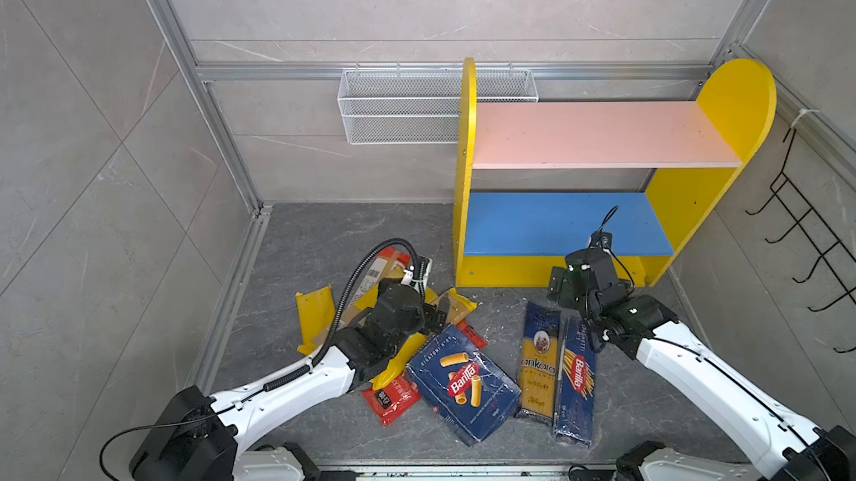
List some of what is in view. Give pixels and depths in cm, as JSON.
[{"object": "blue yellow spaghetti bag", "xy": [539, 345], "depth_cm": 90.9}, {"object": "white wire mesh basket", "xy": [404, 112], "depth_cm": 89.8}, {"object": "black wire hook rack", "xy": [831, 251], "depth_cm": 69.0}]
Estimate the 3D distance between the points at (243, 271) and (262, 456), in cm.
62.8
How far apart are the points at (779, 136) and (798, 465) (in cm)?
61.1
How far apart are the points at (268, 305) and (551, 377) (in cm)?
69.1
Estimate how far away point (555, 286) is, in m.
0.76
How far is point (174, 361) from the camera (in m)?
0.89
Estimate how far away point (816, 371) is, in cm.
72.5
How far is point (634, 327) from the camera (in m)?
0.54
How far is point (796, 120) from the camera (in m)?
0.72
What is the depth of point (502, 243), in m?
0.91
